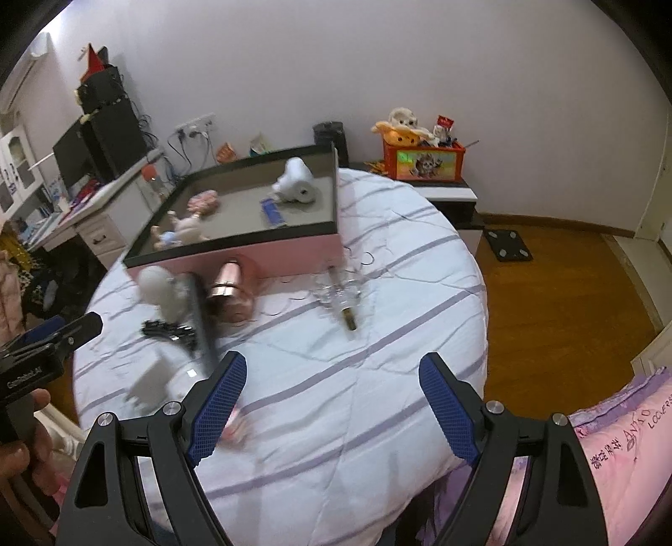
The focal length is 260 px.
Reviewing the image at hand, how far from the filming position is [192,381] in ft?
0.61

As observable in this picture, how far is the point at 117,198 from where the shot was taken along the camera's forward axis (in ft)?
2.62

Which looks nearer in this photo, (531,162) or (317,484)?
(317,484)

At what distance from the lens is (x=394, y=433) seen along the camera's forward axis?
0.16 meters

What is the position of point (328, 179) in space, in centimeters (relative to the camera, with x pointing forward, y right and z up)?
(40.0, -0.5, 17.8)

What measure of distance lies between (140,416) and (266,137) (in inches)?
48.71

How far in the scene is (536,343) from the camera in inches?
33.54

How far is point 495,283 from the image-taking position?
1.08m

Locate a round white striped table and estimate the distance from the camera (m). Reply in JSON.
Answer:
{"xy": [378, 378], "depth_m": 0.189}

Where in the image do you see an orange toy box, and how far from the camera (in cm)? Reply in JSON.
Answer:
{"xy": [424, 161], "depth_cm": 90.7}

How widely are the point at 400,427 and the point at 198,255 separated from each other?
0.25 m

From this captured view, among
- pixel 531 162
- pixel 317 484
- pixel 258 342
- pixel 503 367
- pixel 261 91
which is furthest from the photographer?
pixel 531 162

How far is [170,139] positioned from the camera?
1.01 m

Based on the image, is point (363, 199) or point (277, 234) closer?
point (277, 234)

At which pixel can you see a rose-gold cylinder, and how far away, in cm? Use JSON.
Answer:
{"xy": [229, 289], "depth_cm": 22.6}

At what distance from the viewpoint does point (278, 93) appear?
2.966ft

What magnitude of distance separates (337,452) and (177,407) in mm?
128

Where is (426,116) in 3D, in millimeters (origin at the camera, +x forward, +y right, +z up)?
(949, 441, 792)

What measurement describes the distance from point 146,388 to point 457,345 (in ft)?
0.91

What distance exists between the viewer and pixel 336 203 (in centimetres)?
25.3
